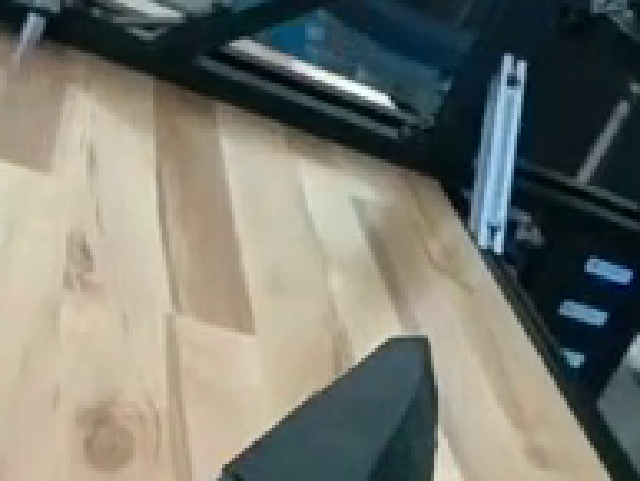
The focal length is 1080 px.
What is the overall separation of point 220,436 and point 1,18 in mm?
403

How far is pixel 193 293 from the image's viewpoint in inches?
20.37

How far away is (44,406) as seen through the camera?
1.325 feet

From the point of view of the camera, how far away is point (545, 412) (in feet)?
1.839

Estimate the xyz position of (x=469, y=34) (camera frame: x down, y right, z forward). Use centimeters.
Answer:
(-15.6, 11.4, 80.3)

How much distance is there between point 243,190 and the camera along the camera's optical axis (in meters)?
0.650

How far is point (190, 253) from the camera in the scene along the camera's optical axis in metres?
0.553

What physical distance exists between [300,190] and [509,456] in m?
0.249

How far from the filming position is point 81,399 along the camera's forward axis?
0.416 meters

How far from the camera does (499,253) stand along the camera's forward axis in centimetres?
74.2

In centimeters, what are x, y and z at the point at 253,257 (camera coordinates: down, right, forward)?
(0.8, -3.2, 58.0)

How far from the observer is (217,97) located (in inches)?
30.48

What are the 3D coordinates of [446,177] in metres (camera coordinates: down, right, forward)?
(-0.049, 0.099, 0.826)

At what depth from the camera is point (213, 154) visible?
683 mm

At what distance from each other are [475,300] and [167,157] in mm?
202
